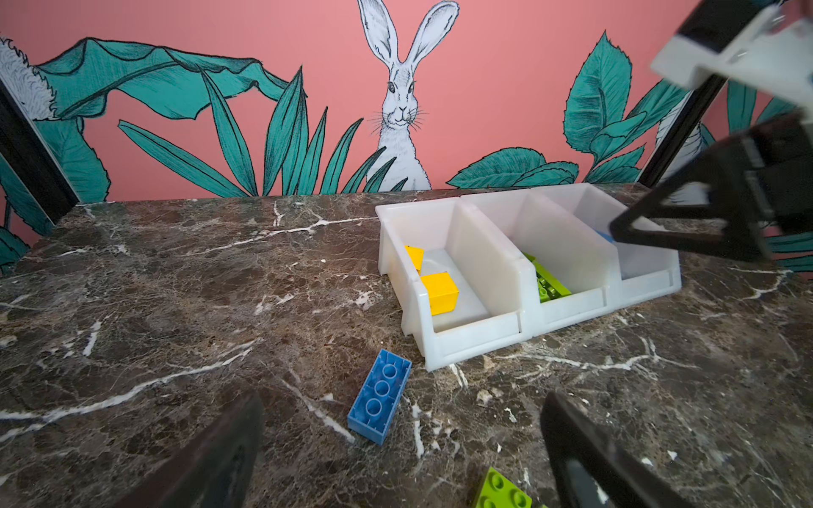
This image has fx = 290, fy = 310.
Tell me if the gripper is on the right or left side of the yellow lego at (438,282) as shown in the photo. Format: JSON
=> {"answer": "left"}
Hey, can you tell whether the gripper is left or right of the blue brick at (374,408) in this picture? Format: JSON
=> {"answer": "right"}
Which way in the image, up or down, should the robot move the blue brick at (374,408) to put it at the yellow lego at (438,282)? Format: JSON
=> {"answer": "up"}
would the gripper's fingertips end up beyond the blue brick at (374,408) after going 0.23 meters forward? Format: JSON
=> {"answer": true}
Along the gripper's pointing axis, does a displacement of 0.5 meters leave the fingertips short of the plane level with the yellow lego at (438,282)? Format: JSON
=> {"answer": false}
